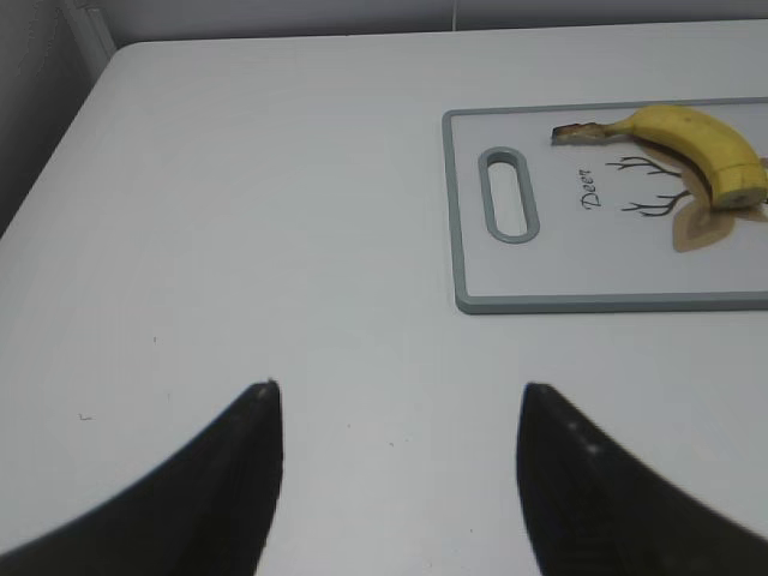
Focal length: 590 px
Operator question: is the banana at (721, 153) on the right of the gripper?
Yes
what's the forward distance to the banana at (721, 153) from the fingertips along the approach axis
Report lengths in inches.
About 13.8 in along the axis.
